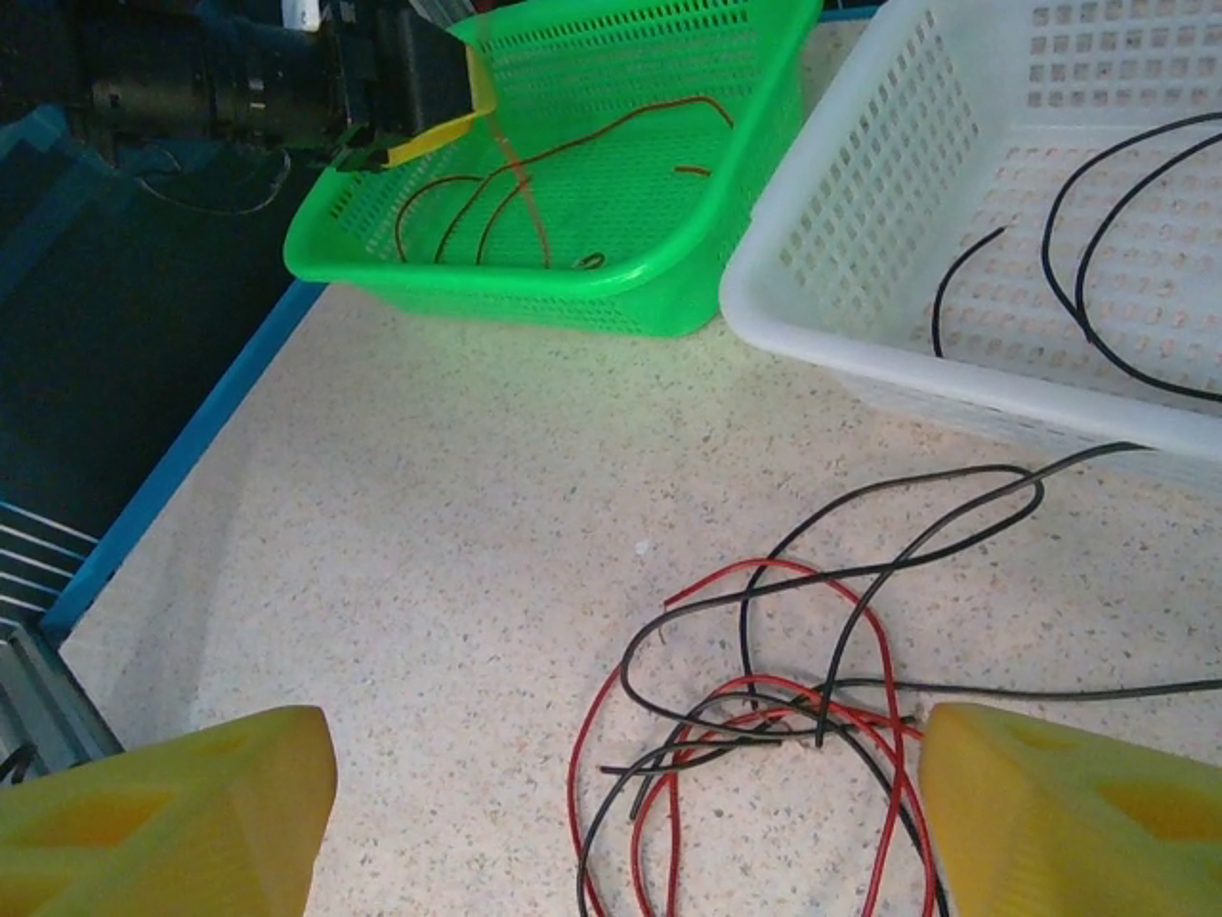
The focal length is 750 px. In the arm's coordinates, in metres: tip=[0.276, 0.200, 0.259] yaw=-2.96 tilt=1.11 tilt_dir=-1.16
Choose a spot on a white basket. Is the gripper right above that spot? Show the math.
White basket: at (948, 132)
Spot straight below the gripper: (908, 890)
Gap right in the image ≈ 0.101 m
Gap up in the image ≈ 0.335 m
Image right, in the arm's axes = (cos(yaw), sin(yaw)) = (cos(-2.96), sin(-2.96)) = (-0.984, -0.181)
Image up, in the arm's axes = (-sin(yaw), cos(yaw)) = (0.181, -0.984)
Move = gap right × image right + gap up × image up = 0.101 × (-0.984, -0.181) + 0.335 × (0.181, -0.984) = (-0.039, -0.348) m
Target = tip + move = (0.276, 0.200) + (-0.039, -0.348) = (0.237, -0.148) m
Length of the move = √((-0.039)² + (-0.348)²) = 0.350 m
Lined up (within 0.02 m)? 0.350 ≥ 0.02, so no
